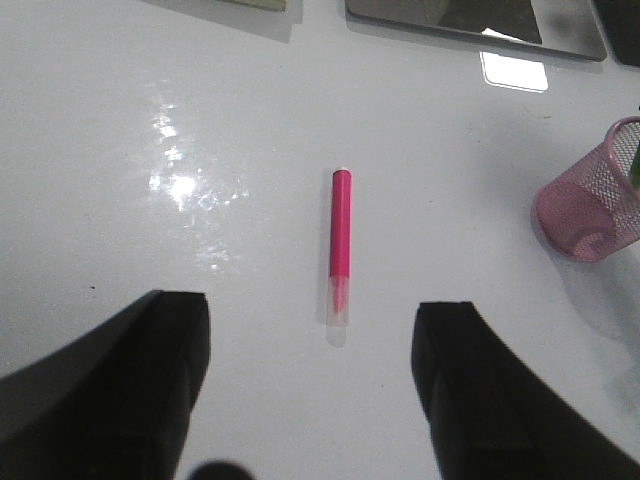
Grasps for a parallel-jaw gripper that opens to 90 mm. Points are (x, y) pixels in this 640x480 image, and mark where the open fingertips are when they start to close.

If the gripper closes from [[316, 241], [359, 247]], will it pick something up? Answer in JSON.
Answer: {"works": true}

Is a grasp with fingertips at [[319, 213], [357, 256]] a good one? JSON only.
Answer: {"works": false, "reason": "slips"}

